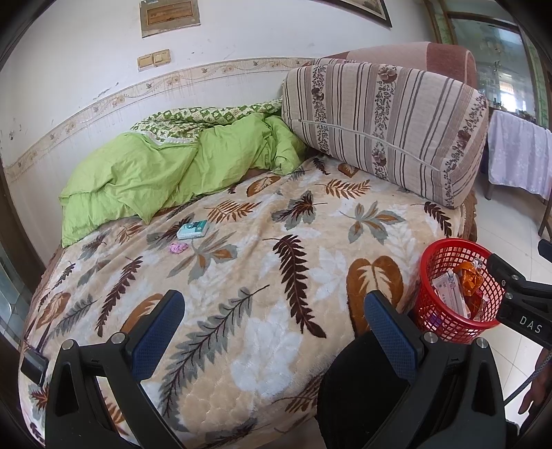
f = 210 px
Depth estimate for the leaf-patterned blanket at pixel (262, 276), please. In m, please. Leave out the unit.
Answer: 0.345
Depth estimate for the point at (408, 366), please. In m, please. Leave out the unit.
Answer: 0.057
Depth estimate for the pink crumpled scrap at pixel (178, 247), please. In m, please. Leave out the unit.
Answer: 0.449
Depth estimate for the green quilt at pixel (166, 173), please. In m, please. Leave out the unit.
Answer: 0.656
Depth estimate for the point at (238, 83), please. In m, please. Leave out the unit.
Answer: 0.948
